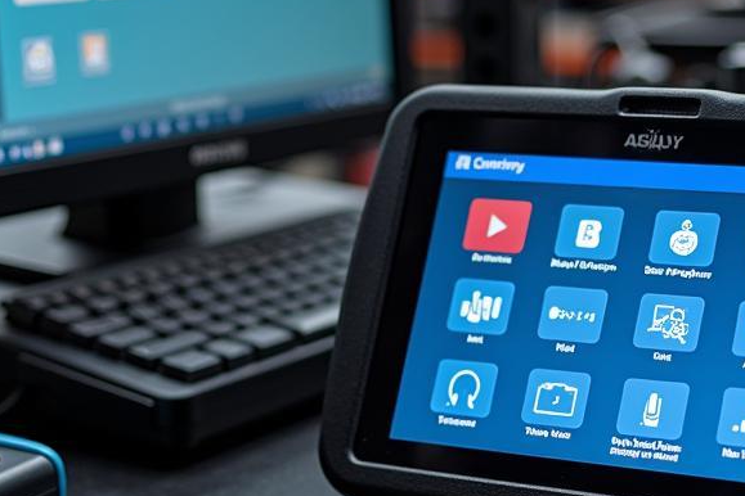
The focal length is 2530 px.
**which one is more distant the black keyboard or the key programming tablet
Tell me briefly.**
The black keyboard sits farther back.

